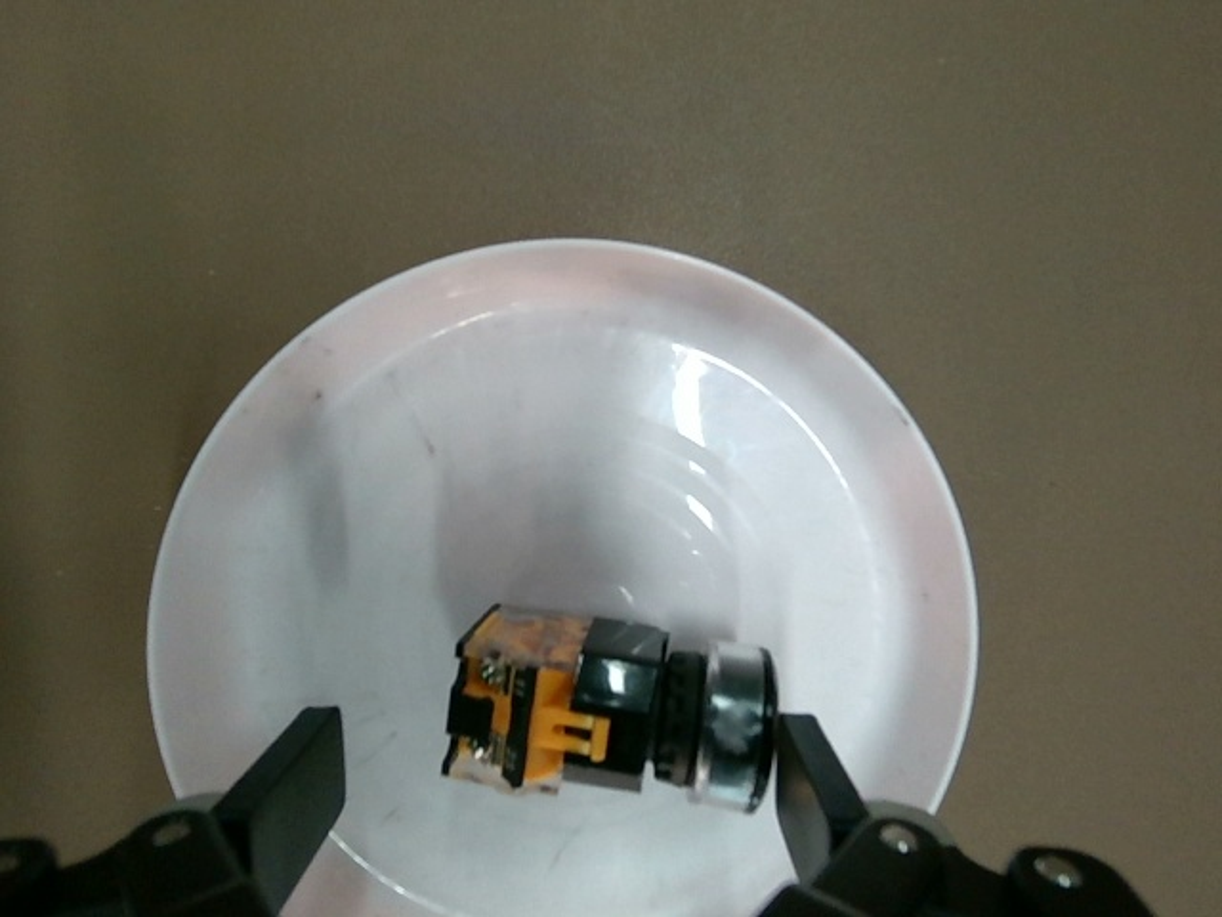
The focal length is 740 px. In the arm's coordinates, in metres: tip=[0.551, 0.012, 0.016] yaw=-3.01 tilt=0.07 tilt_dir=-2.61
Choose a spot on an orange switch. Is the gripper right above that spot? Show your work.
Orange switch: at (611, 717)
Where the gripper would land: (567, 730)
Offset right in the picture ≈ 0.009 m
Offset up in the picture ≈ 0.012 m
Picture right, in the arm's axes = (cos(yaw), sin(yaw)) = (cos(-3.01), sin(-3.01)) = (-0.991, -0.131)
Picture up, in the arm's axes = (-sin(yaw), cos(yaw)) = (0.131, -0.991)
Move = offset right × picture right + offset up × picture up = 0.009 × (-0.991, -0.131) + 0.012 × (0.131, -0.991) = (-0.007, -0.013) m
Target = tip + move = (0.551, 0.012) + (-0.007, -0.013) = (0.544, -0.001) m
Length of the move = √((-0.007)² + (-0.013)²) = 0.015 m
Lined up (within 0.02 m)? 0.015 < 0.02, so yes
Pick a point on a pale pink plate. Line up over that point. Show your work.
Pale pink plate: at (573, 421)
Where the gripper would land: (567, 730)
Offset right in the picture ≈ 0.003 m
Offset up in the picture ≈ 0.068 m
Picture right, in the arm's axes = (cos(yaw), sin(yaw)) = (cos(-3.01), sin(-3.01)) = (-0.991, -0.131)
Picture up, in the arm's axes = (-sin(yaw), cos(yaw)) = (0.131, -0.991)
Move = offset right × picture right + offset up × picture up = 0.003 × (-0.991, -0.131) + 0.068 × (0.131, -0.991) = (0.006, -0.068) m
Target = tip + move = (0.551, 0.012) + (0.006, -0.068) = (0.557, -0.056) m
Length of the move = √(0.006² + (-0.068)²) = 0.068 m
Lined up to begin with (within 0.02 m)? 0.068 ≥ 0.02, so no
